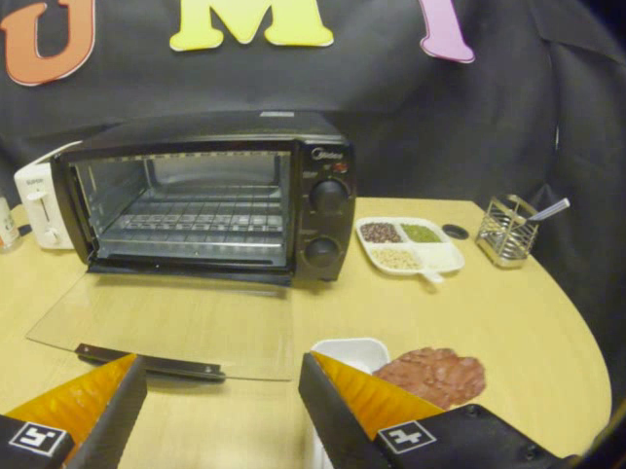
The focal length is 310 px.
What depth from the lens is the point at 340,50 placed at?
0.576 meters

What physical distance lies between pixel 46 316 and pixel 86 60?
63.8 centimetres

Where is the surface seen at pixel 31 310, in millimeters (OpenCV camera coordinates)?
(-354, 119, 271)

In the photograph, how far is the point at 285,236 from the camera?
36.4 centimetres

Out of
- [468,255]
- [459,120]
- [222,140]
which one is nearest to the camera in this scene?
[222,140]

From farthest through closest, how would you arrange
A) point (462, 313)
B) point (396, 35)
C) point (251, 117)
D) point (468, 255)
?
point (396, 35) > point (468, 255) > point (251, 117) > point (462, 313)

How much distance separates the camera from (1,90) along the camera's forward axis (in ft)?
1.307

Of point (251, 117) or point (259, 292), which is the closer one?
point (259, 292)

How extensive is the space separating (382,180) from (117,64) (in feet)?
2.274

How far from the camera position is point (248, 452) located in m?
0.192

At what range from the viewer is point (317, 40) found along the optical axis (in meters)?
0.560

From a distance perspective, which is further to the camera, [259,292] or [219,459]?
[259,292]

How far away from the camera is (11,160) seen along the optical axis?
1.636 feet

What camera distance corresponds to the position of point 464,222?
60.5 cm

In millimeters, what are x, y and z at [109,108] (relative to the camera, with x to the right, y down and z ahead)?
(-430, -335, 536)

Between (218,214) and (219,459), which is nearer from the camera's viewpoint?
(219,459)

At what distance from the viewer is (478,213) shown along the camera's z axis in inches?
25.72

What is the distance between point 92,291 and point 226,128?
296 mm

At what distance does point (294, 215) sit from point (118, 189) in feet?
0.902

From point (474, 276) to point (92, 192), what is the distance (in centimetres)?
56.8

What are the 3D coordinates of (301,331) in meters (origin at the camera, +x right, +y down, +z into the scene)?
(-0.008, 0.120, 0.328)

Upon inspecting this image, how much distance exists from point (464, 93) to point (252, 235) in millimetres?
687

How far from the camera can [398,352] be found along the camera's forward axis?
0.311 meters
